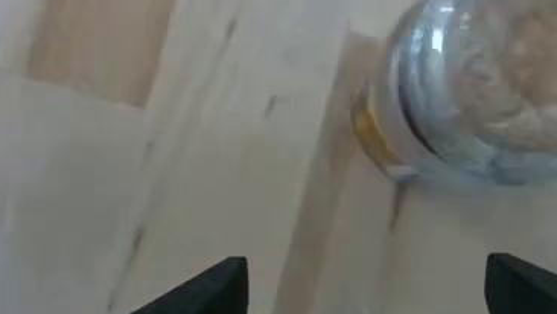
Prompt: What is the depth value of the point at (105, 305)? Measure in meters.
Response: ~0.126m

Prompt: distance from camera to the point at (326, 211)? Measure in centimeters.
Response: ~13.0cm

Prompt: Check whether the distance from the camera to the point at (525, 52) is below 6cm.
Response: no

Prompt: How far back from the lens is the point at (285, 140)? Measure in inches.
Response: ~5.1in

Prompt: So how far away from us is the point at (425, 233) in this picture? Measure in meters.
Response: ~0.131m

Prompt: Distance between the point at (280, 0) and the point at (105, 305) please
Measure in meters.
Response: ~0.090m

